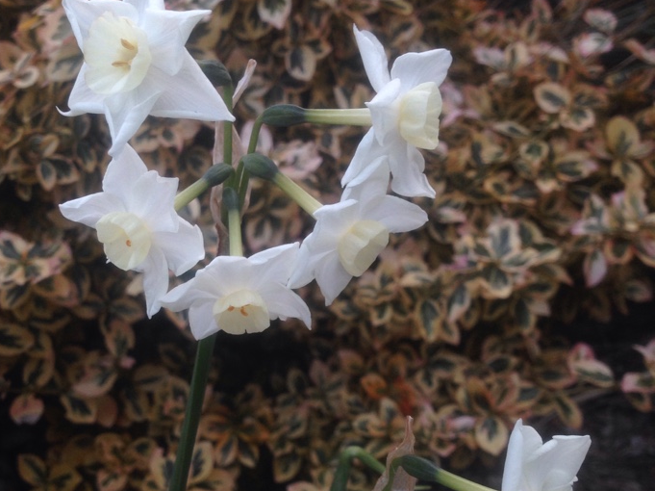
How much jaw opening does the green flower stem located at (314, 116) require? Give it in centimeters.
0.4 centimeters
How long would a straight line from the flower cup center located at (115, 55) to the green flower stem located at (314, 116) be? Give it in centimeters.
6.1 centimeters
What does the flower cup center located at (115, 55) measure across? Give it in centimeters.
1.8 centimeters
